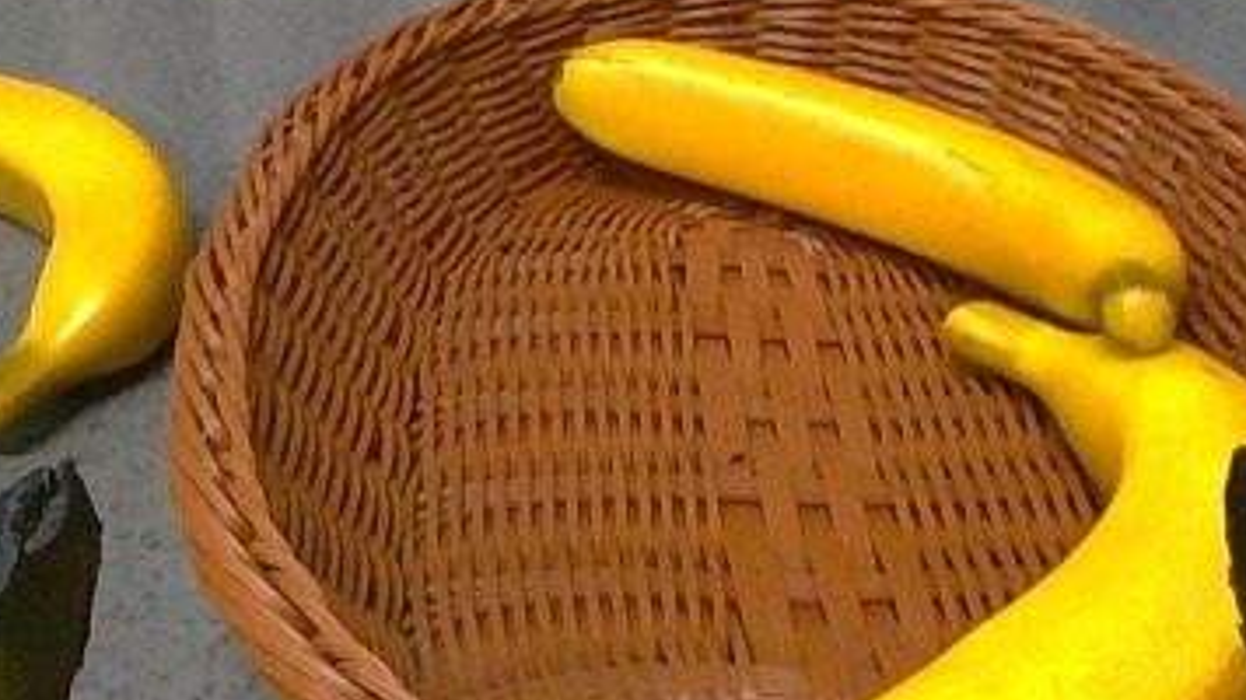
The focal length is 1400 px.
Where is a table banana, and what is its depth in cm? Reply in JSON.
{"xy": [873, 162], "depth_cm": 38.3}
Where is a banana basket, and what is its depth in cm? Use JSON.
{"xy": [593, 470], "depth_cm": 32.3}
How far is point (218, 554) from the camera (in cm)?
22.3
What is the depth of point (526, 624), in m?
0.281
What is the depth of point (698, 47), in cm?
41.8
